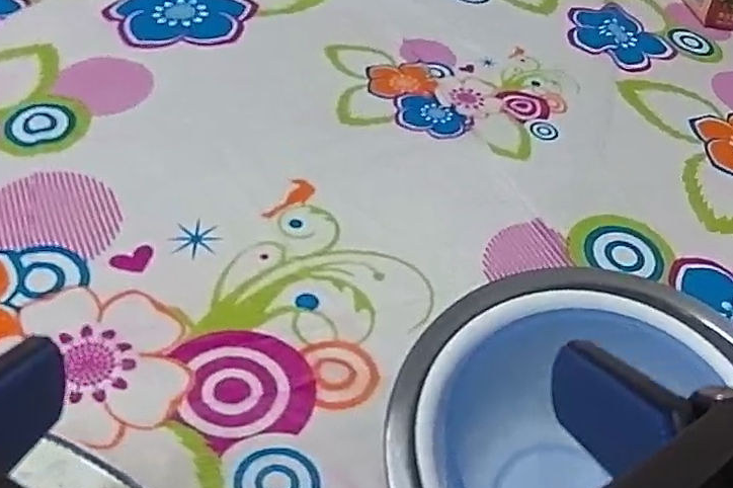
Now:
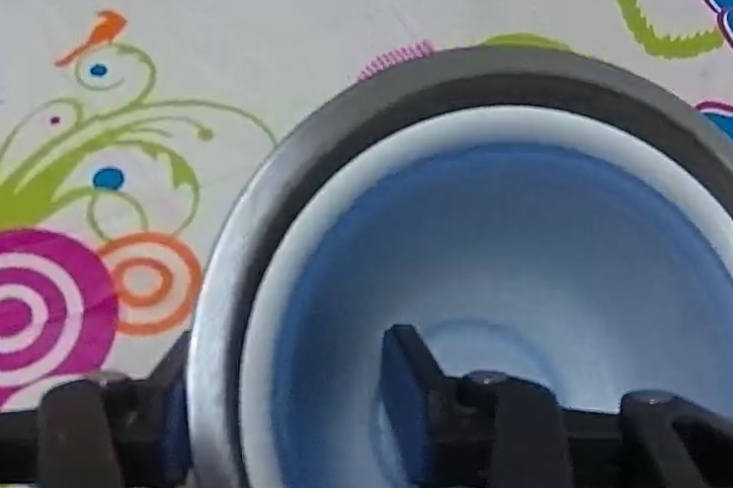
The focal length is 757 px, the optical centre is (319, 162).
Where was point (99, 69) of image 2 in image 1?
[296, 222]
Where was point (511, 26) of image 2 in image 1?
[603, 209]
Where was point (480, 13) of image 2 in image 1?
[579, 199]
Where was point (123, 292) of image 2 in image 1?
[319, 379]
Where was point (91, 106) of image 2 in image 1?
[291, 249]
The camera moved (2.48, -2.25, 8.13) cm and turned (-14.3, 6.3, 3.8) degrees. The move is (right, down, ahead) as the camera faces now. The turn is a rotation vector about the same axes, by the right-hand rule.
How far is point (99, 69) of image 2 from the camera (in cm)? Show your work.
Match in image 1: (296, 222)
Lens distortion: too large to triangulate
Estimated depth ≈ 23.7 cm
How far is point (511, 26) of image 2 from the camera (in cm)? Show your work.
Match in image 1: (603, 209)
Lens distortion: too large to triangulate
Estimated depth ≈ 27.5 cm
